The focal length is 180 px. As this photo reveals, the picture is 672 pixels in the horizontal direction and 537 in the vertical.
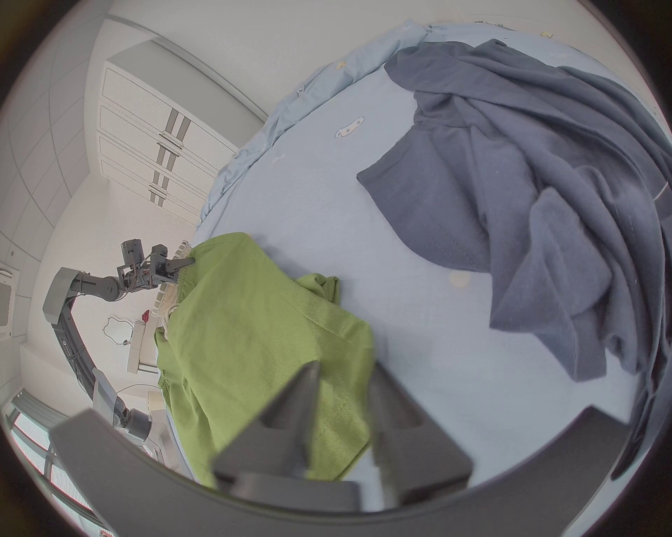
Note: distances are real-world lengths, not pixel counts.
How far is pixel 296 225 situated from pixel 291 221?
0.66 inches

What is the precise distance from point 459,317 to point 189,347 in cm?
22.3

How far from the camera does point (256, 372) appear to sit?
4.23 inches

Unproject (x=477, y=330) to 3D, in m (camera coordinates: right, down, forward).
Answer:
(0.061, 0.026, 0.062)

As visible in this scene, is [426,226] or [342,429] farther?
[426,226]

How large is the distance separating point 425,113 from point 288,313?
214 mm

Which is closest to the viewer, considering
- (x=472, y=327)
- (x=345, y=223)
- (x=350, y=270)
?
(x=472, y=327)

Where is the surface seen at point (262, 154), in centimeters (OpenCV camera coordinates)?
(-26.3, -41.5, 56.5)

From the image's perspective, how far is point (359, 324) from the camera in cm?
8.7

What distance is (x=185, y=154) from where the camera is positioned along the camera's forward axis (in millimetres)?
1059

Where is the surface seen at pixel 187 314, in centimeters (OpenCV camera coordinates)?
(-16.6, 5.1, 16.7)

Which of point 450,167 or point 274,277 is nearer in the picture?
point 450,167

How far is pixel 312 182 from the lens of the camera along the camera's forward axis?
0.207 meters

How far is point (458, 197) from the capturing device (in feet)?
0.242

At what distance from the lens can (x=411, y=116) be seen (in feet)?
0.482

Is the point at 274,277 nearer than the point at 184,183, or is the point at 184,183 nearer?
the point at 274,277

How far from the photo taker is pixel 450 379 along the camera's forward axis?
61mm

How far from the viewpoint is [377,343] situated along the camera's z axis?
0.087m

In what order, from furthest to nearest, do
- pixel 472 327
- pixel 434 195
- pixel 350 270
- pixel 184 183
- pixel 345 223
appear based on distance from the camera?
1. pixel 184 183
2. pixel 345 223
3. pixel 350 270
4. pixel 434 195
5. pixel 472 327

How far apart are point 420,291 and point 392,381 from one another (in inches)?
1.77

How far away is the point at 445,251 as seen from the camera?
7.6 cm

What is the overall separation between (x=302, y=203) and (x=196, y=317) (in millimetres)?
172

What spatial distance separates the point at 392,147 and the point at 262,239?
0.186m
